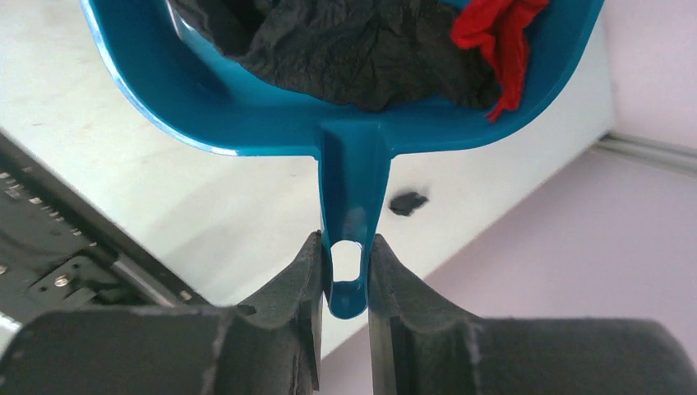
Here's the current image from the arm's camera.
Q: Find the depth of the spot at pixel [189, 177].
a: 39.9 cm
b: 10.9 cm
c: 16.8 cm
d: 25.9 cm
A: a
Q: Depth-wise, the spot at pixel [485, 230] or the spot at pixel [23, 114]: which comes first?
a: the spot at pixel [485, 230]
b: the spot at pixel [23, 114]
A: b
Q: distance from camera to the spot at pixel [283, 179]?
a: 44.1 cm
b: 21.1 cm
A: a
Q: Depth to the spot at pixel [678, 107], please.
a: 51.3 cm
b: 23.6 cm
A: a
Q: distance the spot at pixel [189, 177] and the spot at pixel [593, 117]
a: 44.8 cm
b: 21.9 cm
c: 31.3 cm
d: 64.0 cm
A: d
